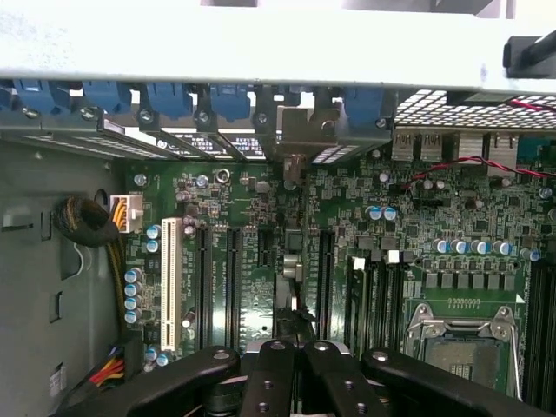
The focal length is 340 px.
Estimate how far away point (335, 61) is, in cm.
7.6
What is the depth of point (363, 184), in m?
0.227
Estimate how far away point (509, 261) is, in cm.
22.9
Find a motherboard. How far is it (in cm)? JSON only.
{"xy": [402, 258], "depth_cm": 21.4}
